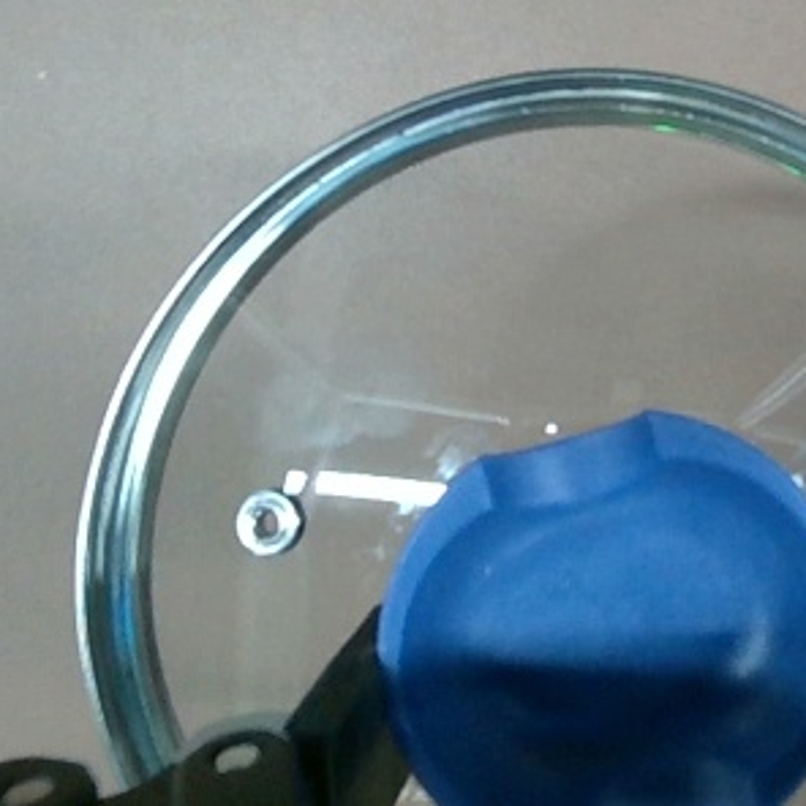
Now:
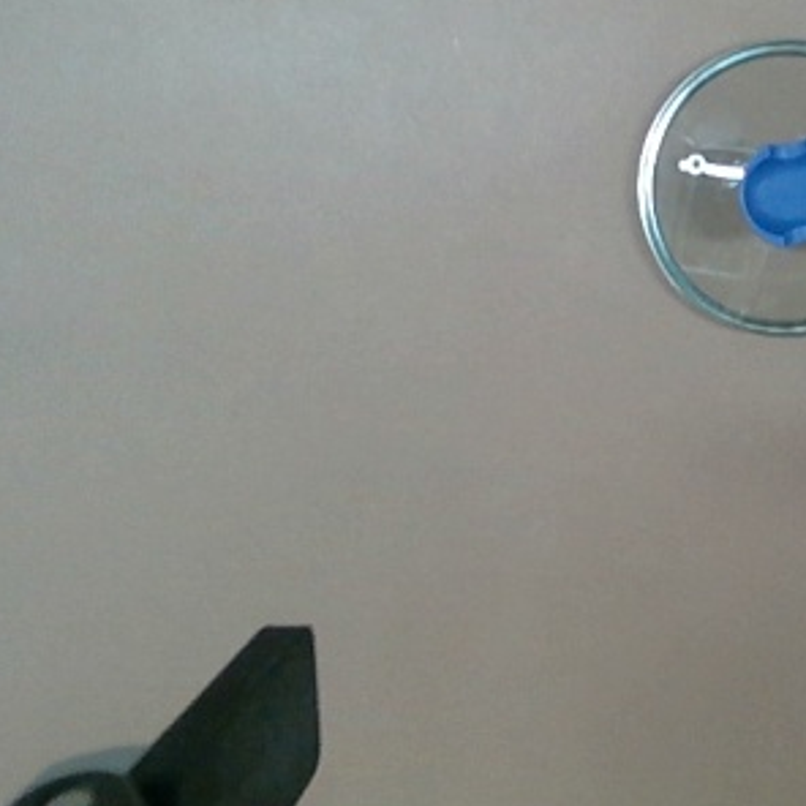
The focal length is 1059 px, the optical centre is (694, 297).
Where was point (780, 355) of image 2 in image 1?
hidden
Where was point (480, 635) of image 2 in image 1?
out of view
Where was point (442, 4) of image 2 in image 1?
out of view
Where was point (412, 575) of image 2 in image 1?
out of view
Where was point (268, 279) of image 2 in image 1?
out of view
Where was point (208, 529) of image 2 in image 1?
out of view
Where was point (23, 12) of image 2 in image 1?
out of view
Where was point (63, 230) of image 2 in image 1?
out of view
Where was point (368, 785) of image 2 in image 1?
out of view
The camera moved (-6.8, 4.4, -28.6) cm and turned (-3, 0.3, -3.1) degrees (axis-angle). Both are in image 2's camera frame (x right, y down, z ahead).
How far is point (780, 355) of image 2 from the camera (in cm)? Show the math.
Match in image 1: hidden, so can't triangulate
Depth: about 63.4 cm
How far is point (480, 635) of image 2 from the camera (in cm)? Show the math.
Match in image 1: out of view, so can't triangulate
Depth: about 64.7 cm
